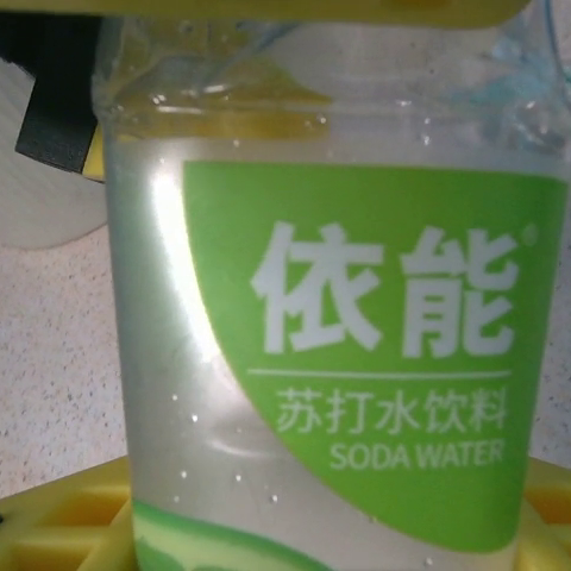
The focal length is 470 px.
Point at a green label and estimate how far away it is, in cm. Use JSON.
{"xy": [376, 296], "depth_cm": 5.1}
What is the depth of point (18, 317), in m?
0.40
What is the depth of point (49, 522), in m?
0.06
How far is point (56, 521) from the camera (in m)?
0.06
